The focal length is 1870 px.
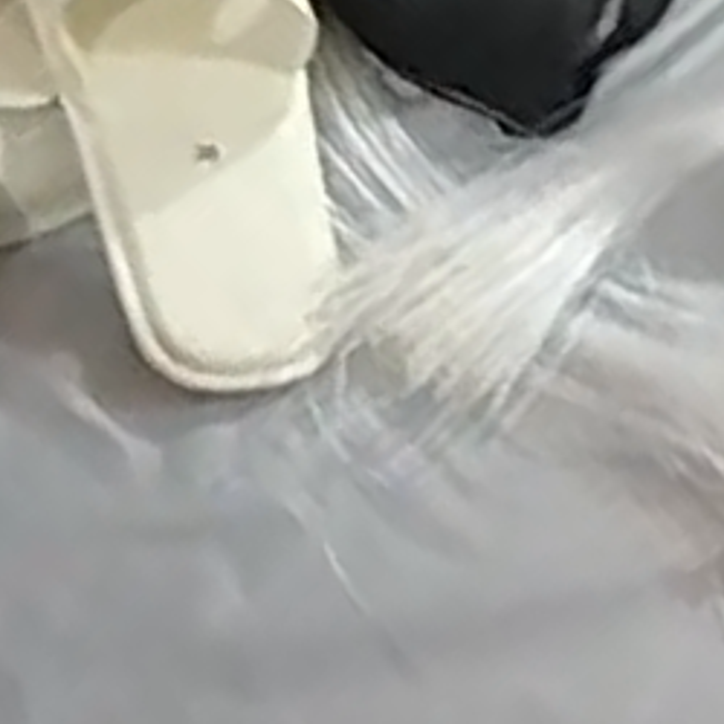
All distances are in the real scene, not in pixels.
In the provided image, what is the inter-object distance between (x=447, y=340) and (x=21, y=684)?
8.10 inches

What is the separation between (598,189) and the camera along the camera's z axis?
75.1cm

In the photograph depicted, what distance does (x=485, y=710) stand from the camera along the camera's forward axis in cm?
63.7

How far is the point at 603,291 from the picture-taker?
2.412ft

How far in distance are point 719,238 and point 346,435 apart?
0.17m

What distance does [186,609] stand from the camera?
2.148ft

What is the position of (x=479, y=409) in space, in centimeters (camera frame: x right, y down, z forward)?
(4.3, 1.8, 70.7)

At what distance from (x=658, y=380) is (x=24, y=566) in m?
0.25

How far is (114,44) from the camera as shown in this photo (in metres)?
0.73

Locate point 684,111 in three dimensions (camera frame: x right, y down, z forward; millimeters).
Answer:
(131, -102, 774)

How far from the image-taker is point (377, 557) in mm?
671

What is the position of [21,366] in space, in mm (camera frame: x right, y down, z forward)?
(-127, 2, 689)

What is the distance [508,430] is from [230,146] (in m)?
0.16

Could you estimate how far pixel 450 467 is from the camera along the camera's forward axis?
694 mm

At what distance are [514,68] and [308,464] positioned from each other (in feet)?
0.70

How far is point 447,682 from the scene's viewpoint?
643 millimetres

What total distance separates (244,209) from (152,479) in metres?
0.12

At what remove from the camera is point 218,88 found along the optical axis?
0.74 m
